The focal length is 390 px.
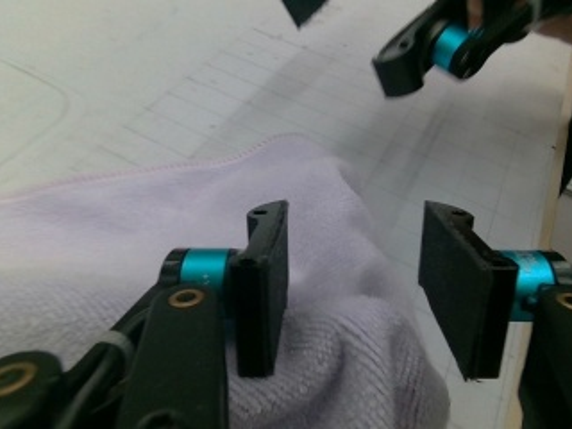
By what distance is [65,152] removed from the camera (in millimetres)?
226

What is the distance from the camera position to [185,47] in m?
0.293

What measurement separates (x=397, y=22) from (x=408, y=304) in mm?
263

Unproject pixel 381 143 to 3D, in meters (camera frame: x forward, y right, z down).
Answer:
(0.241, 0.061, -0.045)

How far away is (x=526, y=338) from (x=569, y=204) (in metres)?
1.132

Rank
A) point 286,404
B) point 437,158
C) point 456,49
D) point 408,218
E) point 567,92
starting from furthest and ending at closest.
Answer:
point 567,92 → point 437,158 → point 408,218 → point 456,49 → point 286,404

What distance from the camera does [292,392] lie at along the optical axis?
8.3 centimetres

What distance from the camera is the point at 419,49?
154 millimetres

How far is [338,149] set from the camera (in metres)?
0.236

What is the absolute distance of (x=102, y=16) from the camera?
1.024 ft

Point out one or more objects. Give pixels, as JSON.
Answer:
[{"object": "towel", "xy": [117, 242]}]

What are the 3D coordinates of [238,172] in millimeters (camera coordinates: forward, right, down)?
(198, -23, -21)

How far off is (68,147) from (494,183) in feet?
0.816

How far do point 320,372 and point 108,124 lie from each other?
0.213 meters

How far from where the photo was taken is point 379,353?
0.278ft

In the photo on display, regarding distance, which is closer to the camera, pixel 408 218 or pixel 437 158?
pixel 408 218

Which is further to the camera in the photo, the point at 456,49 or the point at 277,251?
the point at 456,49

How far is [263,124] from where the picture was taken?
0.809ft
